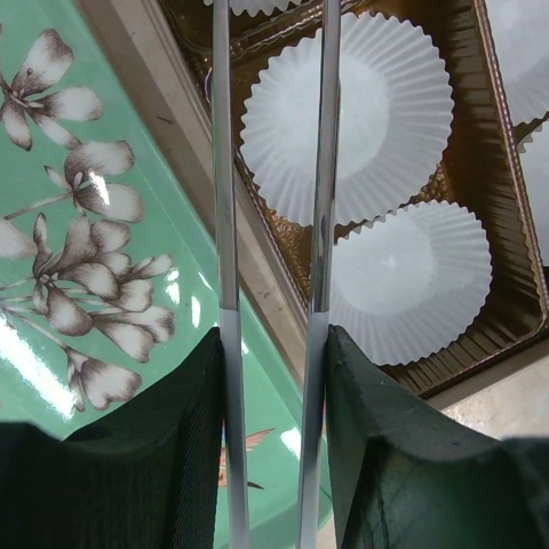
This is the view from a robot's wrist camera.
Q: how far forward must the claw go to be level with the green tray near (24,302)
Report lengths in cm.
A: 4.4
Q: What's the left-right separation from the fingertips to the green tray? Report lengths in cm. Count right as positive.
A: -10.7
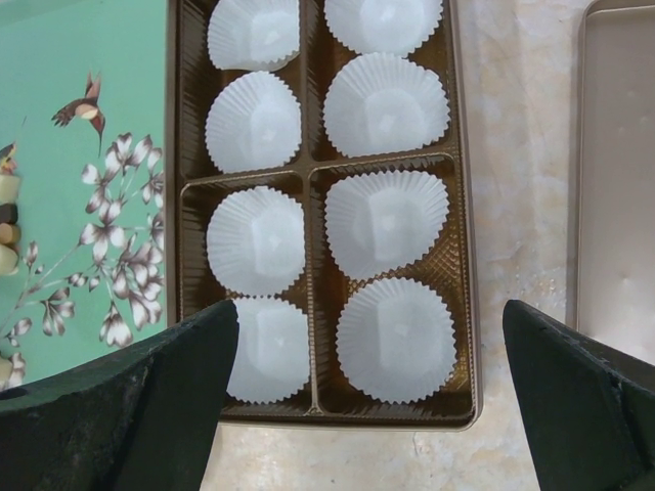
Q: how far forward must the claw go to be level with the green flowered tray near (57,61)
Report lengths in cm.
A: 31.0
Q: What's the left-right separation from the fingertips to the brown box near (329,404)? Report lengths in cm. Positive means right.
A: -2.9
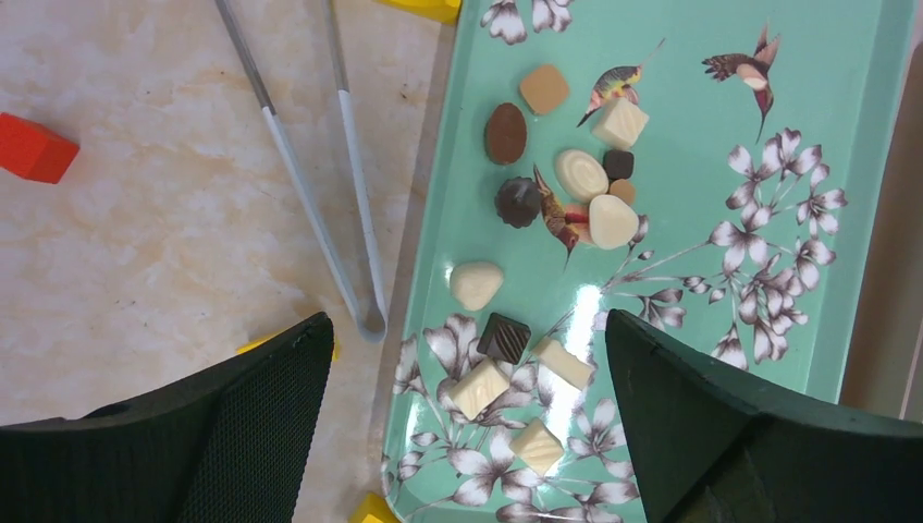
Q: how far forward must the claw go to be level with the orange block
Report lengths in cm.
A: 11.4
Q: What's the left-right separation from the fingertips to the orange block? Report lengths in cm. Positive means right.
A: -22.2
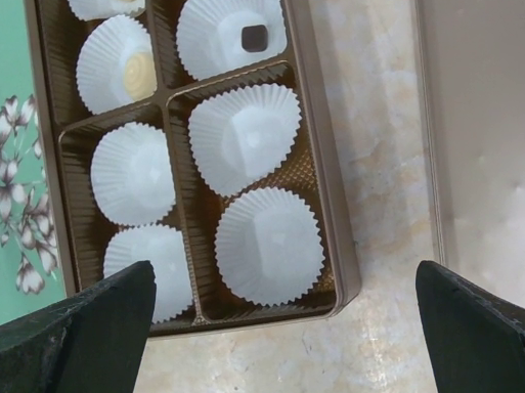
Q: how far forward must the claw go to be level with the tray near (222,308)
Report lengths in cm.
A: 6.2
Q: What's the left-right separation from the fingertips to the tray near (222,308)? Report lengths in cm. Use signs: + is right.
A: -4.6
